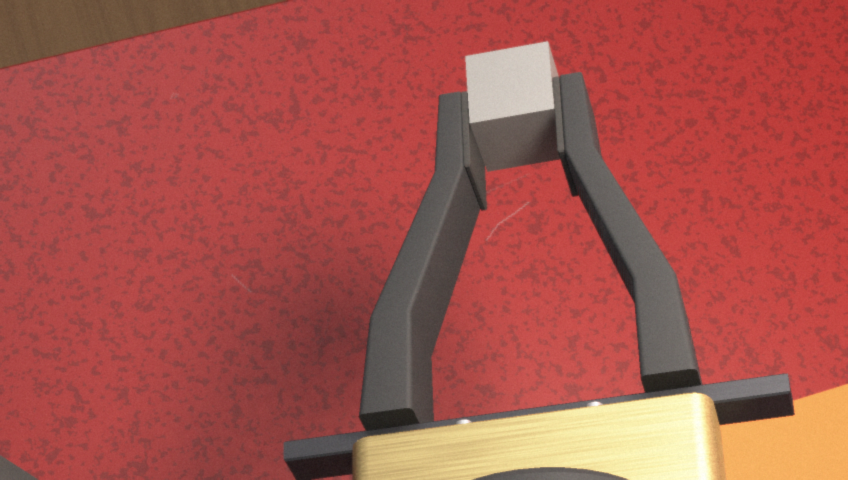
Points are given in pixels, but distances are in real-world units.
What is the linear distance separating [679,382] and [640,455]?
0.083 ft

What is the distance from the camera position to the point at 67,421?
2.530 feet

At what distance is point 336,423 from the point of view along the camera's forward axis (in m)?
0.777

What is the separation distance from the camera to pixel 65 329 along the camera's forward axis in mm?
788

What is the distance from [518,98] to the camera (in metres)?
0.647

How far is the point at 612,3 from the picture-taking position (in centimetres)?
86.8

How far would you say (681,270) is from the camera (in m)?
0.813

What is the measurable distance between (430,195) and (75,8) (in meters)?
1.254

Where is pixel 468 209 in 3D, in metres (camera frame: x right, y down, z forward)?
(0.012, -0.009, 0.647)

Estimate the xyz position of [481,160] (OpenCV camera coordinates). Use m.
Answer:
(0.016, -0.023, 0.660)

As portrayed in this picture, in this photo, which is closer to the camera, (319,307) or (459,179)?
(459,179)

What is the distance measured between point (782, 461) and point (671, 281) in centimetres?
19.1

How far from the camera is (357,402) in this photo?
2.562ft

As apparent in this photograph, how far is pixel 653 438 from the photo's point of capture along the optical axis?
0.576 m

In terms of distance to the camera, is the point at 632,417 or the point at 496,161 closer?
the point at 632,417

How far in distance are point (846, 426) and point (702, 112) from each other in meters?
0.134

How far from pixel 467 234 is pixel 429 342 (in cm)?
3.6

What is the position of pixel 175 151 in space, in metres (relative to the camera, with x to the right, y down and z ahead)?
(-0.088, -0.032, 0.825)

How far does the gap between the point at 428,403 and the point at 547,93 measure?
94 millimetres

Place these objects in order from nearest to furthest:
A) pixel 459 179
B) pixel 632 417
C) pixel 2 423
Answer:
pixel 632 417
pixel 459 179
pixel 2 423

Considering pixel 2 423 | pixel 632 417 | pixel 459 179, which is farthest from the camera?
pixel 2 423

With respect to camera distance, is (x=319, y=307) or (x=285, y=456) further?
(x=319, y=307)

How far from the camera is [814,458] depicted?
77.4 cm
